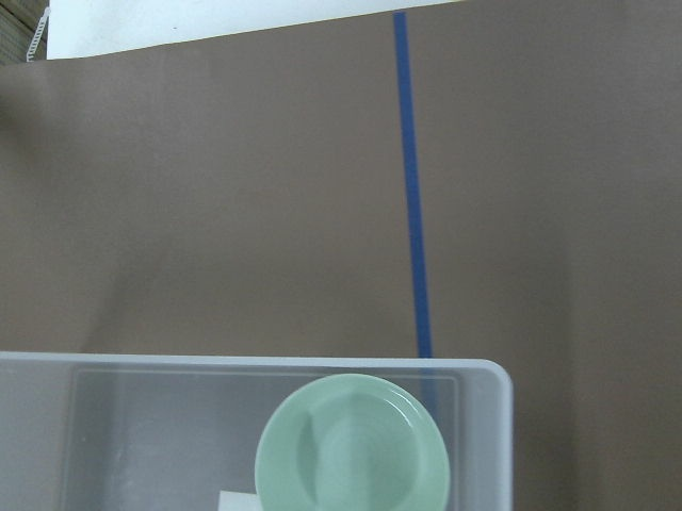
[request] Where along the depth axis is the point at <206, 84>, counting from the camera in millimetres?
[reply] 396 millimetres.
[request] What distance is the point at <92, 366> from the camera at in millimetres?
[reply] 370 millimetres.
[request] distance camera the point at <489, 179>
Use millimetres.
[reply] 346 millimetres.
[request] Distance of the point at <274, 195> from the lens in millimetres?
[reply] 370 millimetres.
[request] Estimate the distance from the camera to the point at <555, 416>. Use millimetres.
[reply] 315 millimetres.
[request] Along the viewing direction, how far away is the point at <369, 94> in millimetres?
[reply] 371 millimetres.
